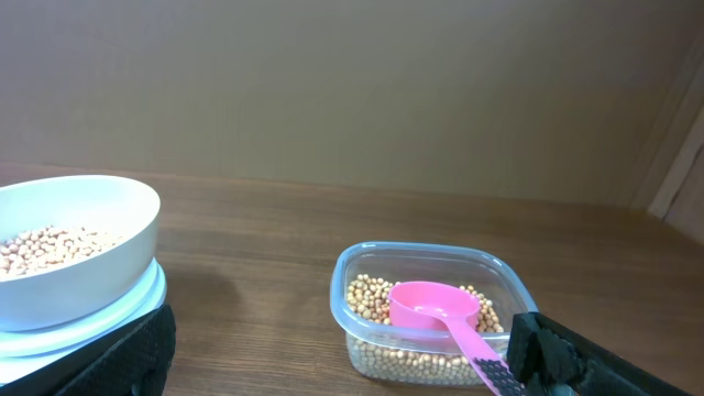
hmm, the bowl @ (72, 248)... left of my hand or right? Left.
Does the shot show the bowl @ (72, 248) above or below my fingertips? Above.
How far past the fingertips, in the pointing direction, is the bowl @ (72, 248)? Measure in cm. Approx. 20.1 cm.
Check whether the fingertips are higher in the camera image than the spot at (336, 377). Yes.
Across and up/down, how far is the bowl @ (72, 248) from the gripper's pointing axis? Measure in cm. 25.5 cm to the left, 10.6 cm down.
